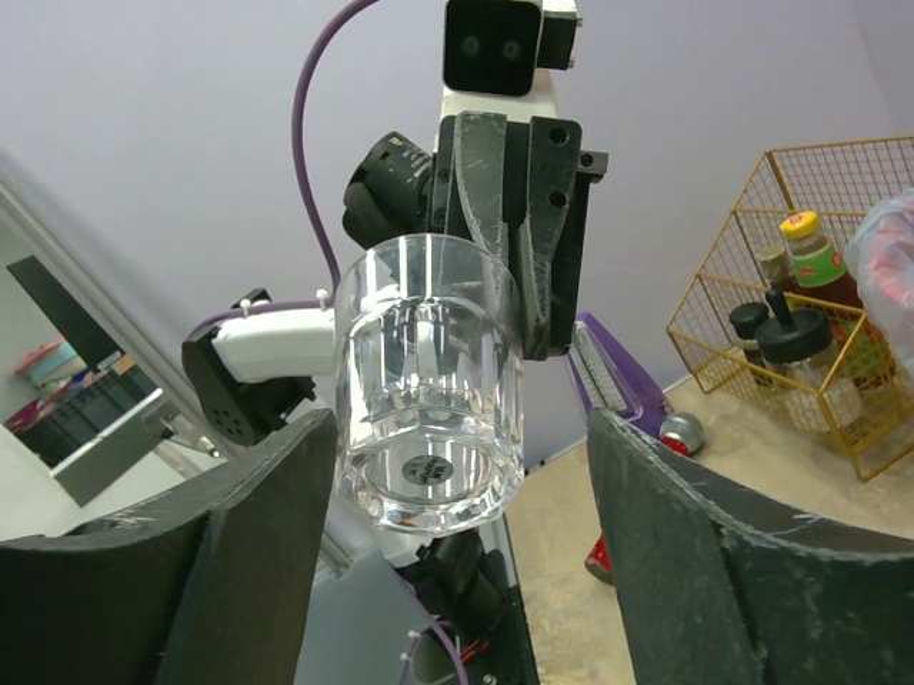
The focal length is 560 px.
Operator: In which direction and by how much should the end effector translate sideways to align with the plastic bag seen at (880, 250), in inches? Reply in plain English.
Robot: To be in line with the plastic bag seen at (880, 250), the fingertips should slide 12.1 inches to the right.
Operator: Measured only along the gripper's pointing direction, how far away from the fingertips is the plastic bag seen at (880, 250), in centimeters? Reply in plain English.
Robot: The plastic bag seen at (880, 250) lies ahead of the gripper tips, along the gripper axis, by 23.9 centimeters.
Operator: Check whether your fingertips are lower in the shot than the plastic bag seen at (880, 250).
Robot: Yes.
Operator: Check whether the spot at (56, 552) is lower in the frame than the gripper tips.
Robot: Yes.
